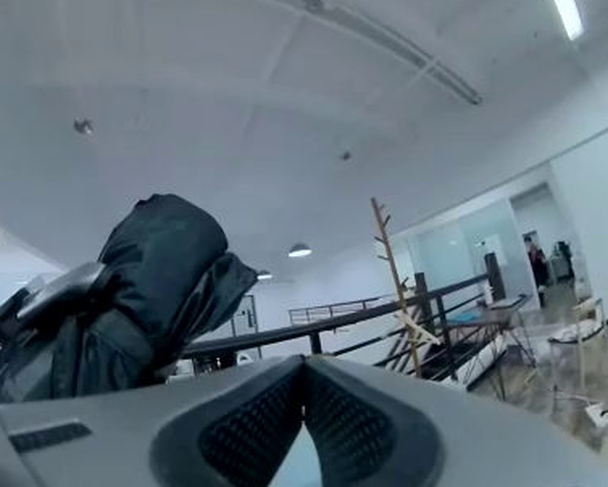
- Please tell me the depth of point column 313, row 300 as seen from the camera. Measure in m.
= 7.07
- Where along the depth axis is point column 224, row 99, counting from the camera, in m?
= 2.63
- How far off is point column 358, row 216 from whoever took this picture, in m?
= 5.18
